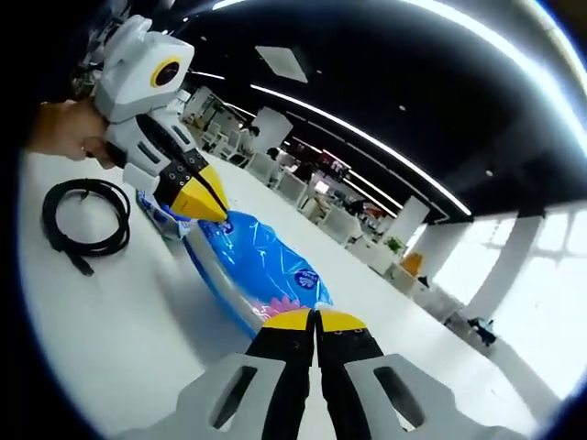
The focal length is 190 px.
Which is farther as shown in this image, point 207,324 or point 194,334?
point 207,324

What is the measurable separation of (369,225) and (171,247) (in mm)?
4987

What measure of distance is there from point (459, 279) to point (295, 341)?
12.123ft

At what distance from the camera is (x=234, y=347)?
0.14 m

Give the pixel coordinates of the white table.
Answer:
[101, 330]

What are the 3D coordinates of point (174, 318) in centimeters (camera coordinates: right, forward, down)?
(-11.9, 12.2, 8.5)

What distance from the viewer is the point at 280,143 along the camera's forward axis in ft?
15.31

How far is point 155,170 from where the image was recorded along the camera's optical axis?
10.2 cm

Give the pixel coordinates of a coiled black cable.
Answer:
(83, 215)

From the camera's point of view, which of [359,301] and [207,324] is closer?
[207,324]

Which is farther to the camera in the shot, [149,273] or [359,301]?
[359,301]

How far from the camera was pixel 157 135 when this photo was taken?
12.0 centimetres

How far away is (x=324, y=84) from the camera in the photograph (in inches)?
128.65

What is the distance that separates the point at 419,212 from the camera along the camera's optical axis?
4747 millimetres

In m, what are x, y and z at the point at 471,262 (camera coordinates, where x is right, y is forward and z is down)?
(2.845, 2.518, 0.727)

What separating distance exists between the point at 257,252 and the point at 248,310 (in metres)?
0.05

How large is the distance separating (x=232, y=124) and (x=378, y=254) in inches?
184.79

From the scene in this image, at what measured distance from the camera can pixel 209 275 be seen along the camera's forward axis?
0.14 meters

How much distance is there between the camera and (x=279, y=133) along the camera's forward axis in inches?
182.73
